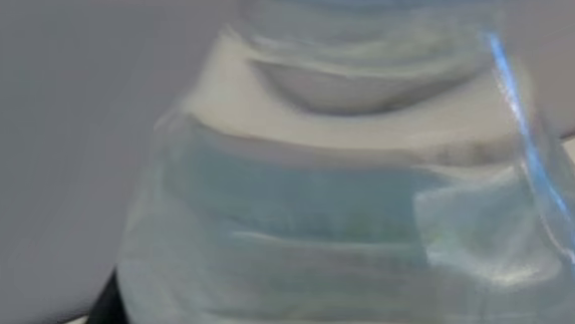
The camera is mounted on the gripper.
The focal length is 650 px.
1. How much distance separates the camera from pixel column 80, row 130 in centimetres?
about 19.1 centimeters
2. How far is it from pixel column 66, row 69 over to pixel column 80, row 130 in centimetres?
about 2.0 centimeters
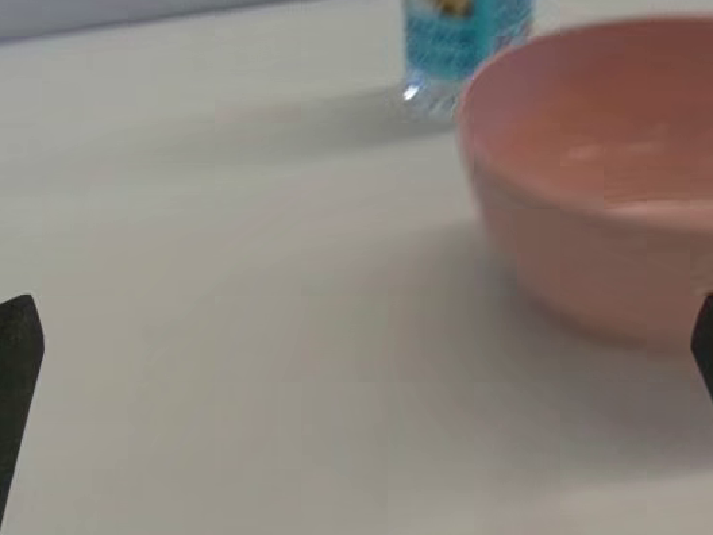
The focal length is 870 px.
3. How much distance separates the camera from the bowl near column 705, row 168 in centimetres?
about 35.0 centimeters
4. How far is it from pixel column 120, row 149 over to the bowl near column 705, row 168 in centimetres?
about 28.3 centimeters
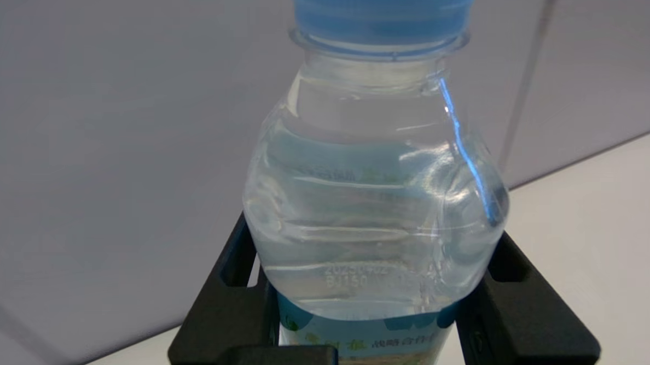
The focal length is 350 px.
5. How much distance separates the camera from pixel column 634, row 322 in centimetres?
about 25.2 centimeters
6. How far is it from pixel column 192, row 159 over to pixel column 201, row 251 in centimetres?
about 7.7 centimeters
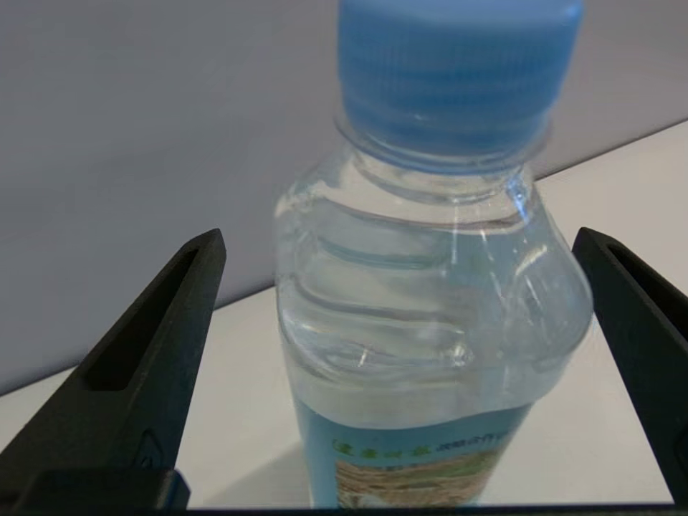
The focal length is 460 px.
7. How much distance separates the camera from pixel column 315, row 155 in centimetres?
about 21.9 centimeters
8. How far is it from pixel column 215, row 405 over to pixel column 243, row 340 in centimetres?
about 3.6 centimeters
